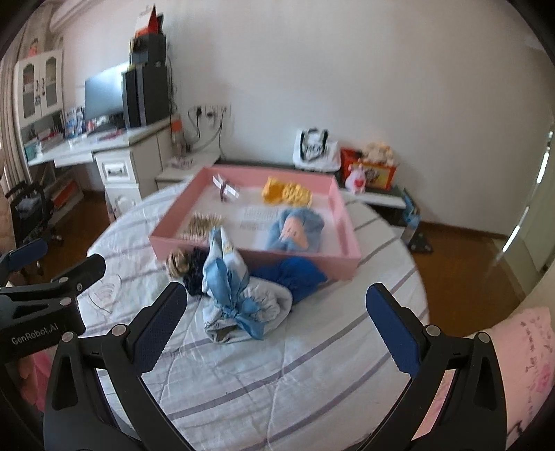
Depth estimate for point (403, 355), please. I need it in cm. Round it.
Roughly 6 centimetres
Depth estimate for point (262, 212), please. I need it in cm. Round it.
Roughly 38 centimetres
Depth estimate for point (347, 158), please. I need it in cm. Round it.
Roughly 114 centimetres
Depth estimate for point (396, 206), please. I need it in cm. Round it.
Roughly 108 centimetres
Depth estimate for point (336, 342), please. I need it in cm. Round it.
Roughly 20 centimetres
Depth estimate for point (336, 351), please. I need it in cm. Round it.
Roughly 19 centimetres
